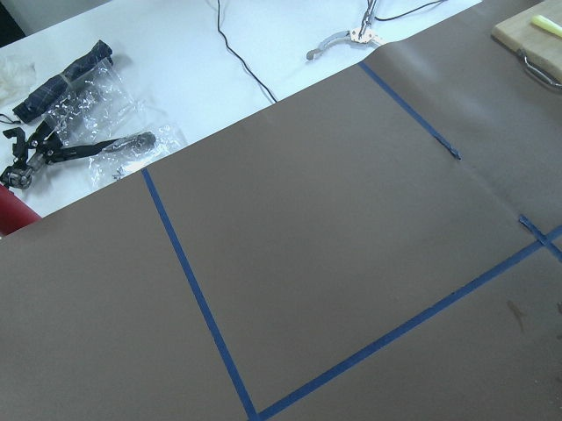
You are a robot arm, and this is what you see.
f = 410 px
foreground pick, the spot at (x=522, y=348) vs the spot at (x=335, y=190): the spot at (x=522, y=348)
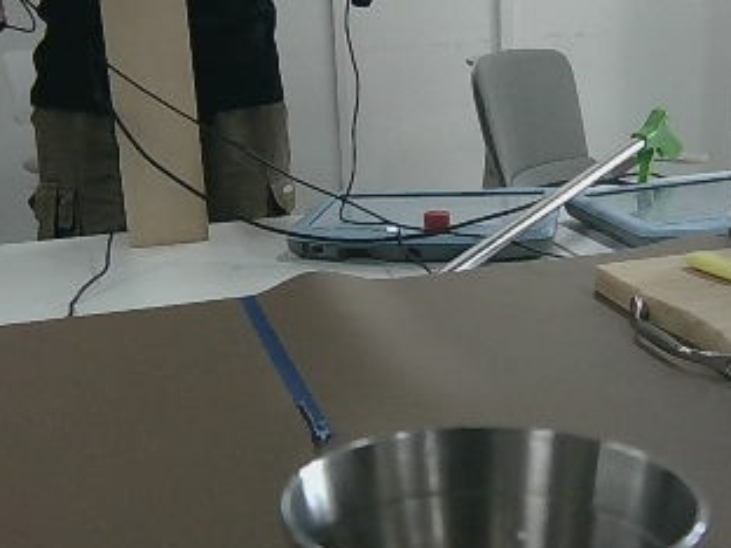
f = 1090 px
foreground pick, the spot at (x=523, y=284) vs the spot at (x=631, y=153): the spot at (x=523, y=284)
